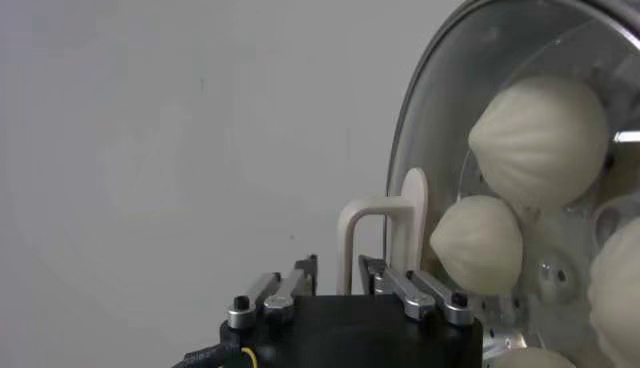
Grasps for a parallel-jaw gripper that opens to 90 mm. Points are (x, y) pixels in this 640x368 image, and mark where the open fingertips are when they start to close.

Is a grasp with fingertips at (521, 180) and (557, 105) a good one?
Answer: No

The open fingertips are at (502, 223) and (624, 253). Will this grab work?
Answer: No

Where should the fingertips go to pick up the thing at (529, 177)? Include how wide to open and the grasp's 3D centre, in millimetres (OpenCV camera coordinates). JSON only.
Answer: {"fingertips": [[508, 208], [576, 63]], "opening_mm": 90, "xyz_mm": [122, -24, 184]}

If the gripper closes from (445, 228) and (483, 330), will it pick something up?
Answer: No

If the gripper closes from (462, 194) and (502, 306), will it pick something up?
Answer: Yes

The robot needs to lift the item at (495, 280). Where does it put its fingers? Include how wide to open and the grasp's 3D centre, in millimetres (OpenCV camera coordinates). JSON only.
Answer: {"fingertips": [[461, 194], [510, 299]], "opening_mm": 88, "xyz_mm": [119, 40, 243]}

